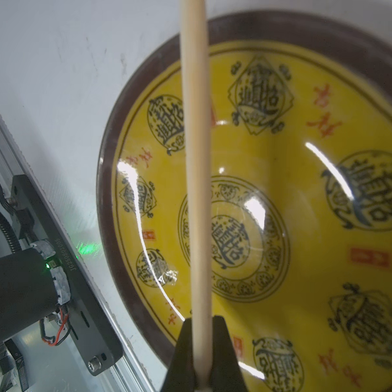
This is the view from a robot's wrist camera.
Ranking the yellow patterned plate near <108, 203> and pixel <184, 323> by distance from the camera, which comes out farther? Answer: yellow patterned plate near <108, 203>
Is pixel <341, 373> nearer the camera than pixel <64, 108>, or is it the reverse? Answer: pixel <341, 373>
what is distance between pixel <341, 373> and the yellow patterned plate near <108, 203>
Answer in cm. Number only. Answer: 12.9
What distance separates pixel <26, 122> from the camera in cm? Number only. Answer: 19.6
